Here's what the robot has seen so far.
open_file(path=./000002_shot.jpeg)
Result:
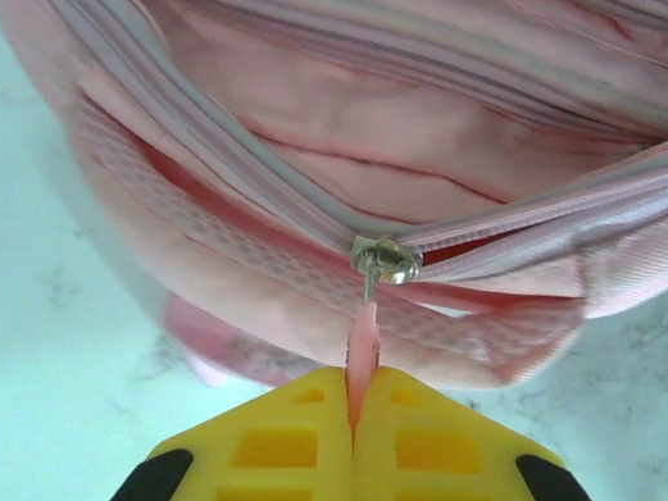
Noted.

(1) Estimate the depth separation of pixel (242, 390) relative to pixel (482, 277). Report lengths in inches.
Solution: 2.1 in
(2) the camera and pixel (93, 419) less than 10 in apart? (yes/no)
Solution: yes
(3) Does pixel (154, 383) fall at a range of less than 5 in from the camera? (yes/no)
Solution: no
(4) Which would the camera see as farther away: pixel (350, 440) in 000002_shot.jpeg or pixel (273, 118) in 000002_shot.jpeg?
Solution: pixel (273, 118) in 000002_shot.jpeg
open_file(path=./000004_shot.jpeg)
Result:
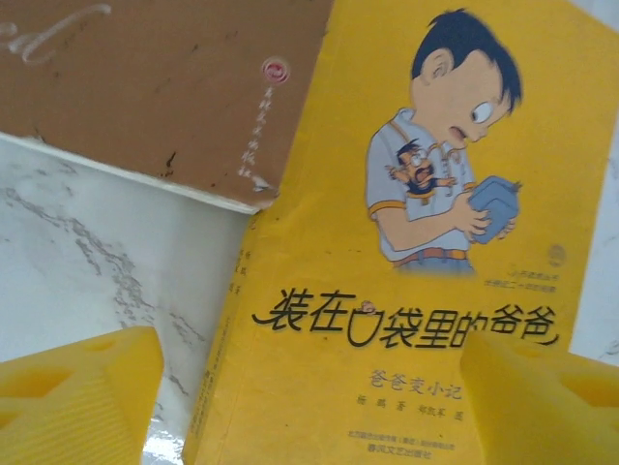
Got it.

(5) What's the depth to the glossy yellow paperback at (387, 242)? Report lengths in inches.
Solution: 5.4 in
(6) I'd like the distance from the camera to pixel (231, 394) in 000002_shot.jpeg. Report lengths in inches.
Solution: 7.0 in
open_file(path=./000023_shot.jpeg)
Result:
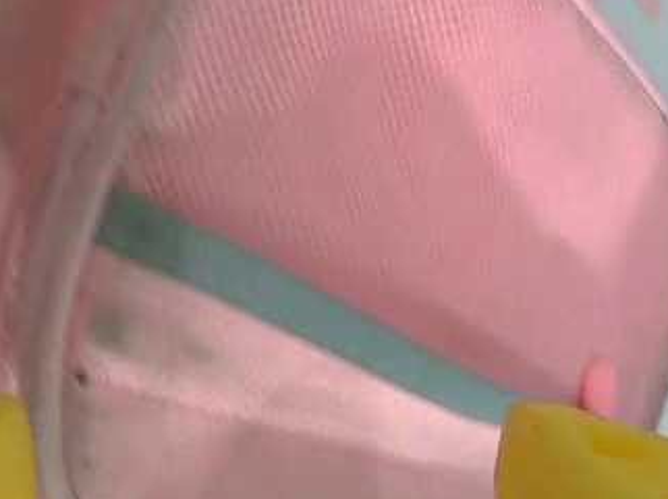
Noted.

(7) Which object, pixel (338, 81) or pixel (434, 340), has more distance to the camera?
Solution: pixel (434, 340)
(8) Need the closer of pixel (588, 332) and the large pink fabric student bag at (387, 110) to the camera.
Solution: the large pink fabric student bag at (387, 110)
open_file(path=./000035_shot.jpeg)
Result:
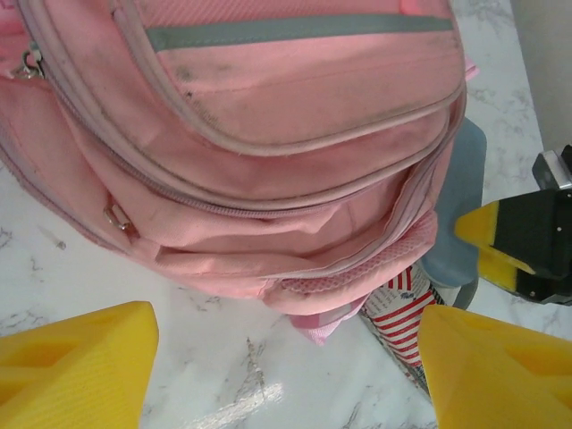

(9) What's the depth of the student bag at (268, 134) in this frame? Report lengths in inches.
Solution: 6.1 in
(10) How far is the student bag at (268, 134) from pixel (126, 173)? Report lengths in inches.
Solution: 2.4 in
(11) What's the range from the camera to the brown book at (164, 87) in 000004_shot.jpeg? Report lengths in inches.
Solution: 4.0 in
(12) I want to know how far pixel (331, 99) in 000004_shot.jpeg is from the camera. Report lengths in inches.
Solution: 5.1 in
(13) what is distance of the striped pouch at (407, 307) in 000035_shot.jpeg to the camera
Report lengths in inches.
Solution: 10.7 in
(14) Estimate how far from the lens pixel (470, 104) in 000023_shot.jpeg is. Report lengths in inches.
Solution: 7.0 in
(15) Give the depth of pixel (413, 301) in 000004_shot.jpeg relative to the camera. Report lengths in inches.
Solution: 5.6 in
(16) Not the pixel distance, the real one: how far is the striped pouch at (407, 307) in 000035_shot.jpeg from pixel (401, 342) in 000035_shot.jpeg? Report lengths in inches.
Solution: 1.1 in
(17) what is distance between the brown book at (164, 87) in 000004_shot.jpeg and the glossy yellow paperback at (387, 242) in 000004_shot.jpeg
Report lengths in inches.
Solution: 3.4 in
